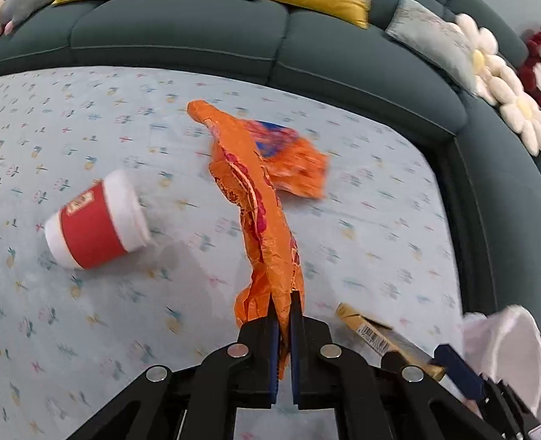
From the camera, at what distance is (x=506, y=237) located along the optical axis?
49.4cm

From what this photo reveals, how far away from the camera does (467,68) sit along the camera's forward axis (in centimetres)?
68.3

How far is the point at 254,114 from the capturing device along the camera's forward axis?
0.32m

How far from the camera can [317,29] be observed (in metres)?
0.64

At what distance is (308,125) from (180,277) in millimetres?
247

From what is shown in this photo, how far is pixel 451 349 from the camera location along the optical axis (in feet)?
0.48

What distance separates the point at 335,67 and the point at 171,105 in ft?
1.76

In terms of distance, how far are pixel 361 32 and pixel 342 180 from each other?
2.388 feet

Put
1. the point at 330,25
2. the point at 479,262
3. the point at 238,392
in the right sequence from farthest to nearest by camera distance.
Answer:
the point at 330,25, the point at 479,262, the point at 238,392

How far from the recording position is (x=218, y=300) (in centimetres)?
20.6

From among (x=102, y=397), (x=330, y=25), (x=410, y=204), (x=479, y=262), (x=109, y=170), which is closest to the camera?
(x=102, y=397)

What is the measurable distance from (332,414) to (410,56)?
1018 mm

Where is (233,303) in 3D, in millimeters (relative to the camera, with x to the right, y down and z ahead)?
(-31, 68, 208)

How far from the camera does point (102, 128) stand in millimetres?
256

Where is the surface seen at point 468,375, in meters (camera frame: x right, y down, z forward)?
(0.137, 0.108, 0.121)

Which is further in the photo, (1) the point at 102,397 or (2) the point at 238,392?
(1) the point at 102,397

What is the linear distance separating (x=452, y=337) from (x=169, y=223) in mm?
333

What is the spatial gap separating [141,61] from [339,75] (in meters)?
0.58

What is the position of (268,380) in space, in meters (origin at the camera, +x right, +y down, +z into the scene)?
(-0.001, 0.046, 0.067)

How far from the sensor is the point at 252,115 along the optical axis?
1.033 feet

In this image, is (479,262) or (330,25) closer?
(479,262)

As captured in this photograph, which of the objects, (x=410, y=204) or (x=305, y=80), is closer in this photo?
(x=410, y=204)

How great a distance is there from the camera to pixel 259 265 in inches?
4.96
